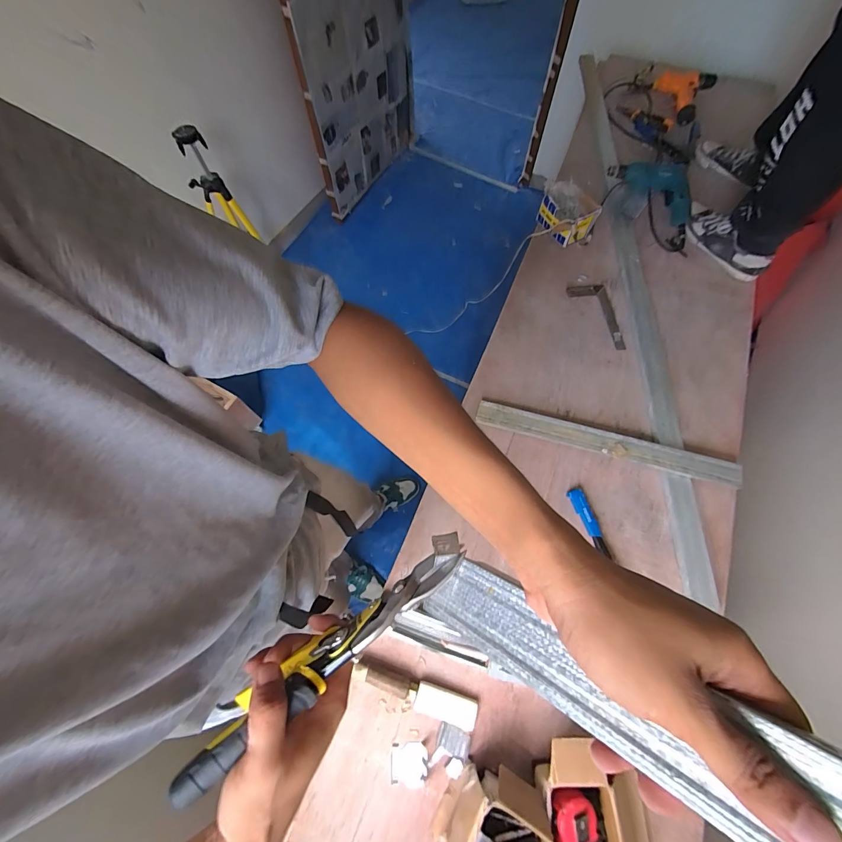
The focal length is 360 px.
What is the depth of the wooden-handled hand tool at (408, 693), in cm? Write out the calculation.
Edges: (354, 670), (477, 718)
Actual size parallel to the image plane ≈ 22.7 cm
Size in pixels = √((477 − 354)² + (718 − 670)²) = 132 px
Depth = focal length × actual size ÷ size in pixels = 360 × 22.7 ÷ 132 = 61.9 cm
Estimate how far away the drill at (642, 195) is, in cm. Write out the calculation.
Edges: (668, 160), (668, 251)
Actual size parallel to the image plane ≈ 25.9 cm
Size in pixels = 251 − 160 = 91 px
Depth = focal length × actual size ÷ size in pixels = 360 × 25.9 ÷ 91 = 102.5 cm
